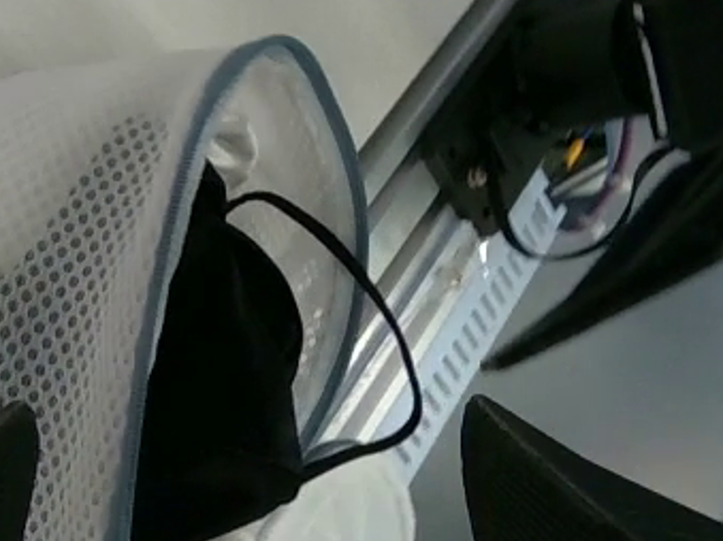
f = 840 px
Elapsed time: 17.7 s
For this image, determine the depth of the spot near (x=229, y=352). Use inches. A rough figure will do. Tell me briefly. The camera is 9 inches from the spot near (x=229, y=352).
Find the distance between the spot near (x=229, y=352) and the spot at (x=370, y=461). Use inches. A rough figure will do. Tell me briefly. I get 7 inches.
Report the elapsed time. 17.7 s
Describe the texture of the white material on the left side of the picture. Mesh with many small holes
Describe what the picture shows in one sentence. A white mesh bag with blue-grey edging holds black fabric with a thin black strap looping out, with dark gripper parts and metal rails nearby.
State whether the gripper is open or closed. Open
